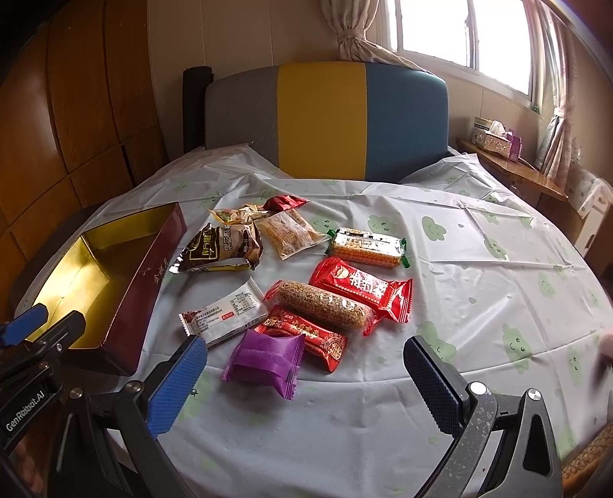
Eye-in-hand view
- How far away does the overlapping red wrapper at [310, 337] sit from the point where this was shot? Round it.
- around 8 inches
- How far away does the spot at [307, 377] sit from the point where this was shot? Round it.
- around 7 inches
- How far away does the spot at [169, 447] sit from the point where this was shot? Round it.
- around 5 inches
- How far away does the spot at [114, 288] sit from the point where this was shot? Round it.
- around 11 inches
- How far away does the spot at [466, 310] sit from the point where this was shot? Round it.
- around 9 inches
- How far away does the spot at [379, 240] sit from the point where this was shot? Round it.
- around 12 inches
